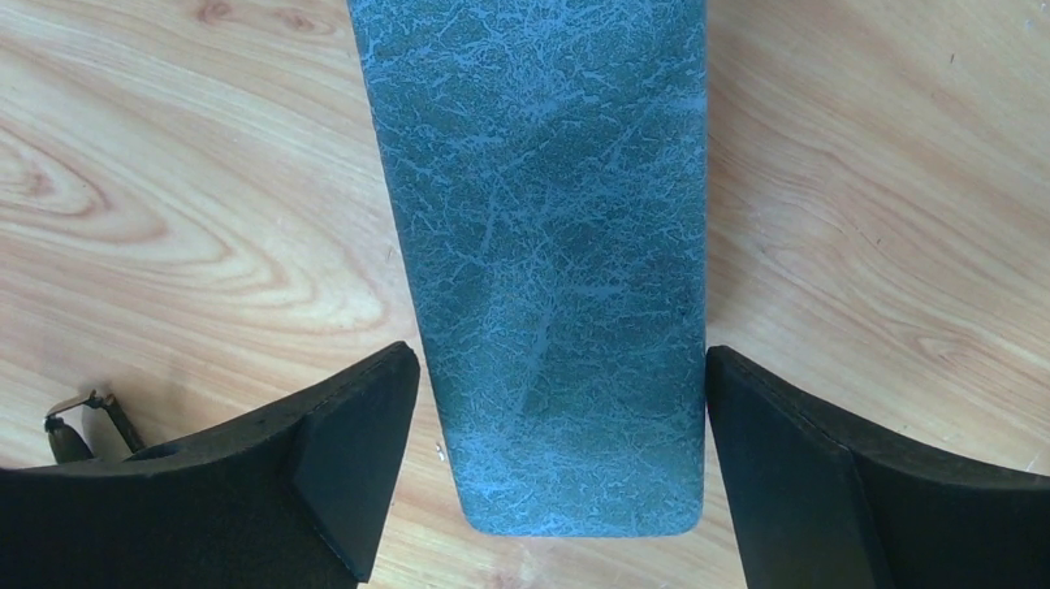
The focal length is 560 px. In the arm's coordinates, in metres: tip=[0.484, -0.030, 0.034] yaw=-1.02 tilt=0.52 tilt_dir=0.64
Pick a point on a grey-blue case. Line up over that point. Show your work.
Grey-blue case: at (534, 63)
Going straight down, the gripper lands at: (558, 352)
Offset right in the picture ≈ -0.004 m
Offset up in the picture ≈ 0.072 m
Picture right, in the arm's axes = (cos(yaw), sin(yaw)) = (cos(-1.02), sin(-1.02)) = (0.523, -0.852)
Picture up, in the arm's axes = (-sin(yaw), cos(yaw)) = (0.852, 0.523)
Move = offset right × picture right + offset up × picture up = -0.004 × (0.523, -0.852) + 0.072 × (0.852, 0.523) = (0.059, 0.041) m
Goal = tip + move = (0.484, -0.030) + (0.059, 0.041) = (0.543, 0.011) m
Distance to move = √(0.059² + 0.041²) = 0.072 m
Already lined up (within 0.02 m)? 0.072 ≥ 0.02, so no
